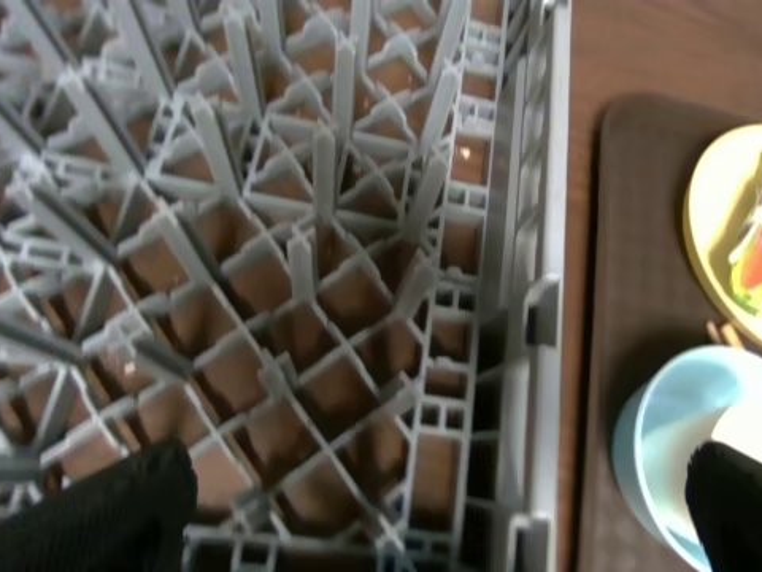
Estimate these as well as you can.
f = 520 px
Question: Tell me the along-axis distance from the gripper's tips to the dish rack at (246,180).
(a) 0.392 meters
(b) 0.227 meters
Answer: (b)

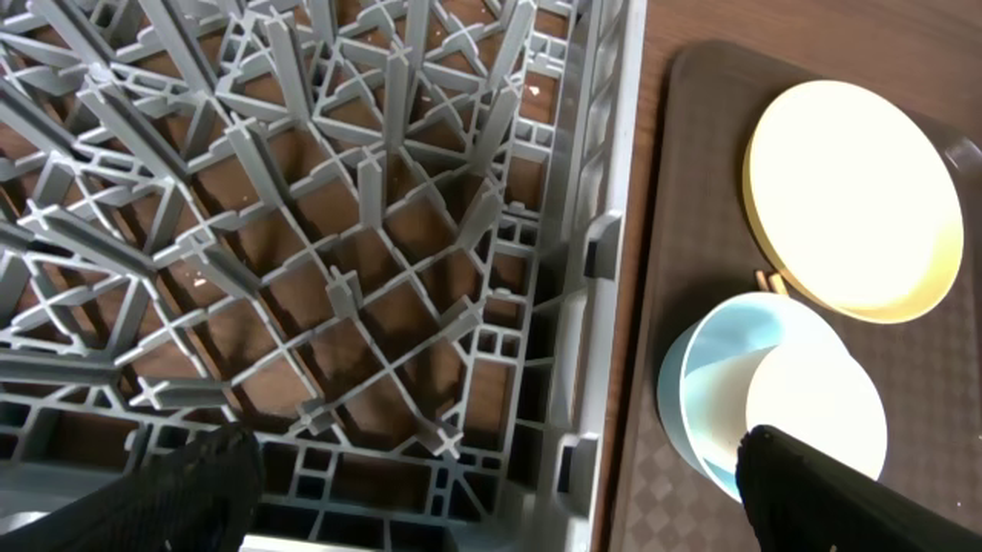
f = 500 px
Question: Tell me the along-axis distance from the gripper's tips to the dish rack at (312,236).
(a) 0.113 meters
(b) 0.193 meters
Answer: (b)

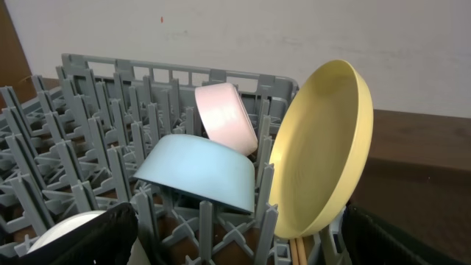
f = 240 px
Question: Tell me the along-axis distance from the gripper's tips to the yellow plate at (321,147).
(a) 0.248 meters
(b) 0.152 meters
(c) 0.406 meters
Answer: (b)

